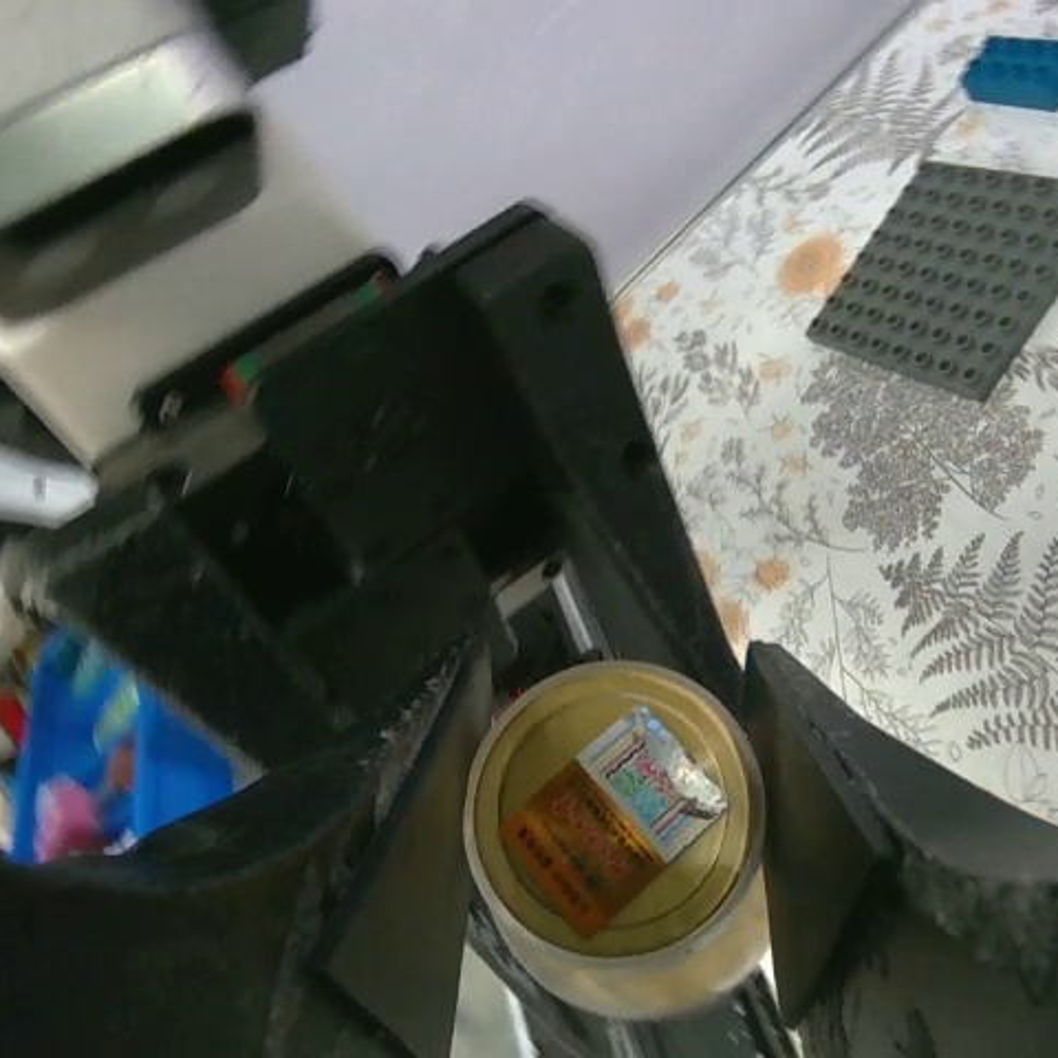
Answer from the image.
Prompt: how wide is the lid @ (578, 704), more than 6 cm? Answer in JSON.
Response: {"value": false}

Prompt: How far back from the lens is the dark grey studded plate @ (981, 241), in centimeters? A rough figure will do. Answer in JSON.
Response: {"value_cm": 52}

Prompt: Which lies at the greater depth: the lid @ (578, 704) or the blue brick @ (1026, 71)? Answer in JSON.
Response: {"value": "blue brick"}

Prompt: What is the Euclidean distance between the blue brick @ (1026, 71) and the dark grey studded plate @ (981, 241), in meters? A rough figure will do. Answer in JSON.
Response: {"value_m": 0.11}

